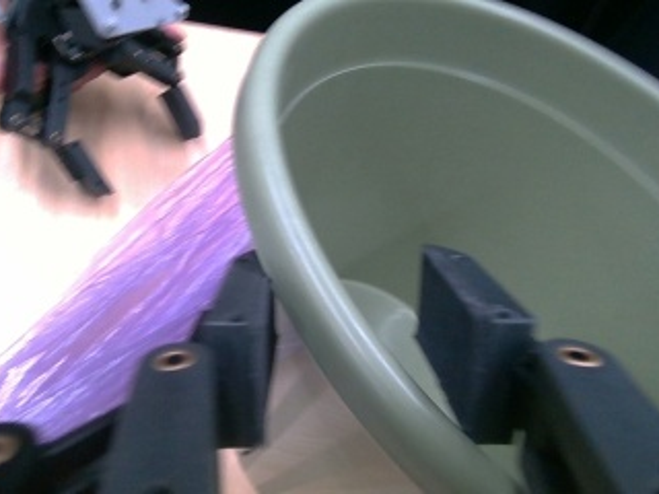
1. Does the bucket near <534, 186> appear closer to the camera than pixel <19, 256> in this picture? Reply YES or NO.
YES
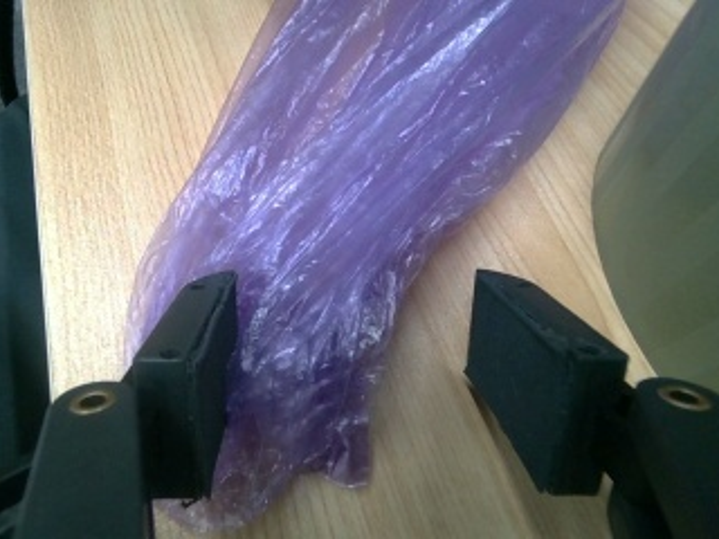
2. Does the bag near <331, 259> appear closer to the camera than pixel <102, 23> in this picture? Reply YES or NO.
YES
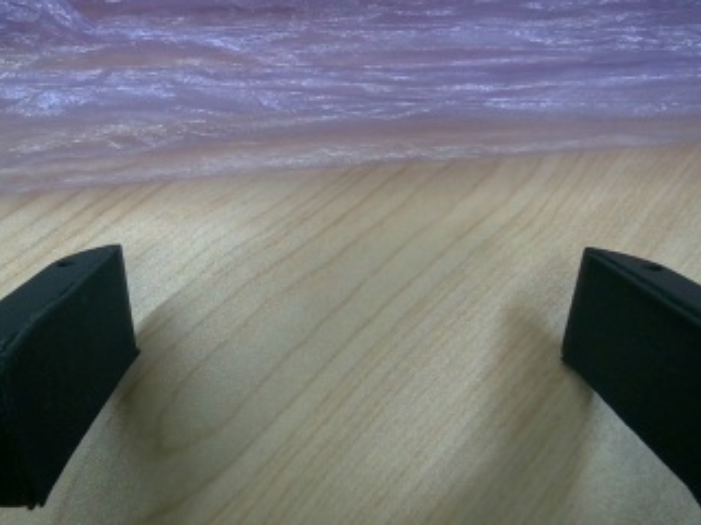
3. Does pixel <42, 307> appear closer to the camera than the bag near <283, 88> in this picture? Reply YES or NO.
YES
